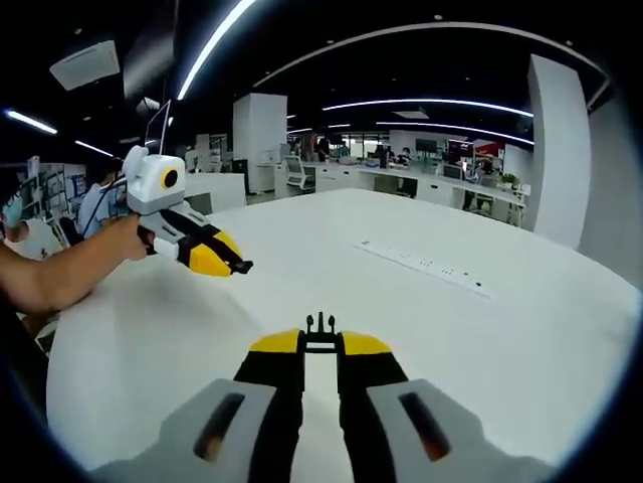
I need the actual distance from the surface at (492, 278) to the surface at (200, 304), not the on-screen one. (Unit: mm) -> 454mm
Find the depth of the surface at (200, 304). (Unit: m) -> 0.231m
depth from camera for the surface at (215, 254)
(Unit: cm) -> 20.8cm
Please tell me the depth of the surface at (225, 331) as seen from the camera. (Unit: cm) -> 19.5cm
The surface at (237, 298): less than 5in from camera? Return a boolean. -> false
